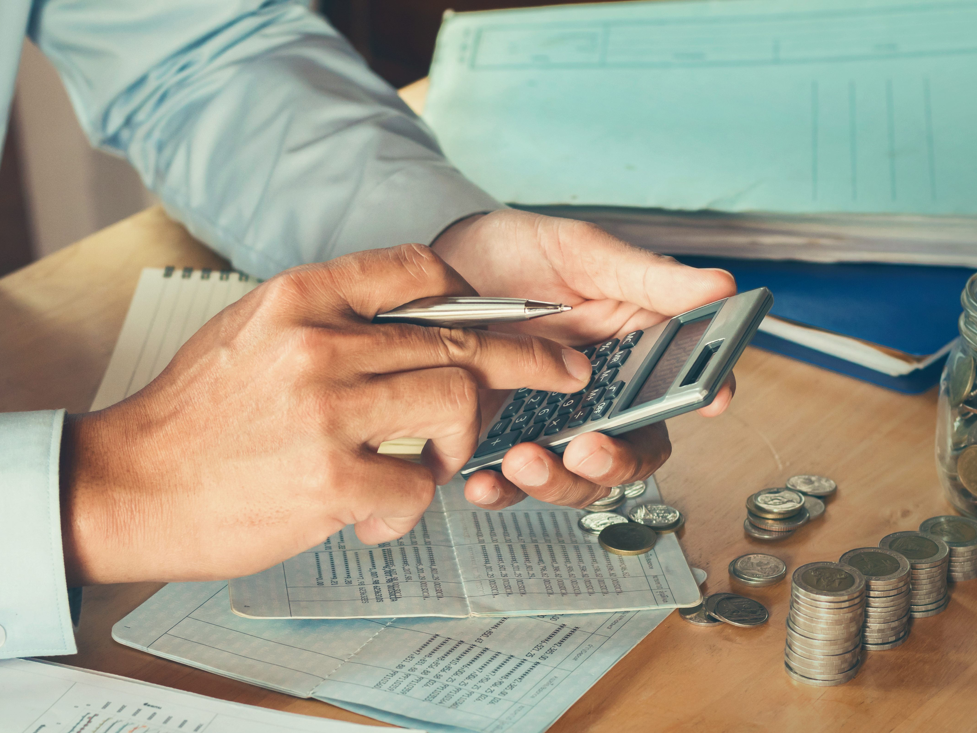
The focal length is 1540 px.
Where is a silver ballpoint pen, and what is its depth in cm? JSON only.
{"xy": [468, 310], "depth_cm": 51.6}
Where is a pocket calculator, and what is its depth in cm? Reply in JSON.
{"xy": [632, 380], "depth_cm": 53.8}
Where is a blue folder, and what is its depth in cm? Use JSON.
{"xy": [857, 309], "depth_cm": 66.8}
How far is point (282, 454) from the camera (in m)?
0.492
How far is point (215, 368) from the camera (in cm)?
50.8
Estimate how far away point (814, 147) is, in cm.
74.5
